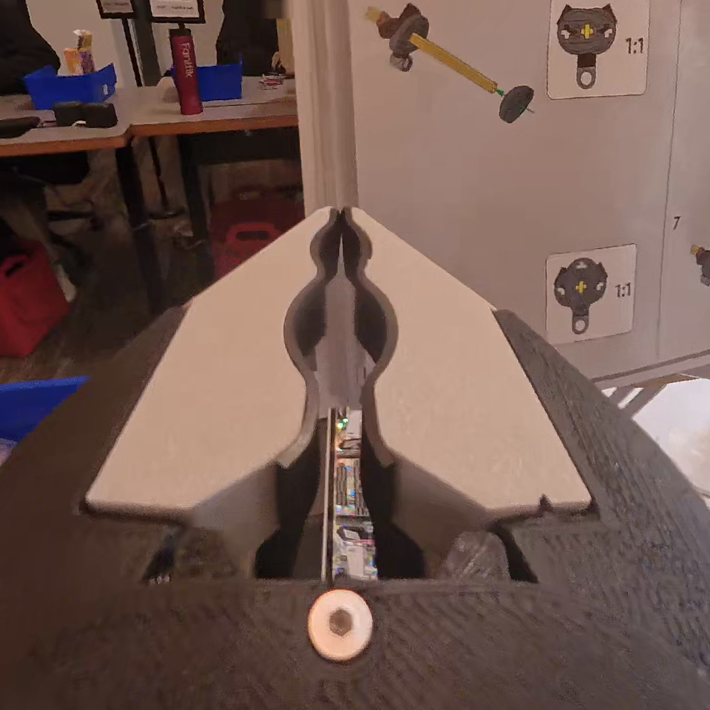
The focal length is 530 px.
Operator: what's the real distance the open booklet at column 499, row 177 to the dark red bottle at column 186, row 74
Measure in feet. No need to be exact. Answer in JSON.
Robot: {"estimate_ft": 5}
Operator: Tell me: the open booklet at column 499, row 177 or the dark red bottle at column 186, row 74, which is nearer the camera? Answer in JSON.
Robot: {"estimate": "open booklet"}
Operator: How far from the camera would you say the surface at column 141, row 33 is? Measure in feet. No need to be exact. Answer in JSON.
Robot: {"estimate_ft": 13}
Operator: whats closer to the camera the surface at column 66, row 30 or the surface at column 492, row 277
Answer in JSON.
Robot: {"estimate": "surface at column 492, row 277"}
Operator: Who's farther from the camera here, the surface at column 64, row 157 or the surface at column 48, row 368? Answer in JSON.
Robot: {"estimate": "surface at column 48, row 368"}
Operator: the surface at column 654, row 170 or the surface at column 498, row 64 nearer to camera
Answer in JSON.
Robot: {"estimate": "surface at column 498, row 64"}
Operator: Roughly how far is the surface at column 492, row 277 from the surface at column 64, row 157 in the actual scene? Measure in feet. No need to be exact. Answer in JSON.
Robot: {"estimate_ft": 5}
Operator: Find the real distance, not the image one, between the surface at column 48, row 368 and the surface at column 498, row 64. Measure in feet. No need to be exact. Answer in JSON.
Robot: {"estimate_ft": 6}
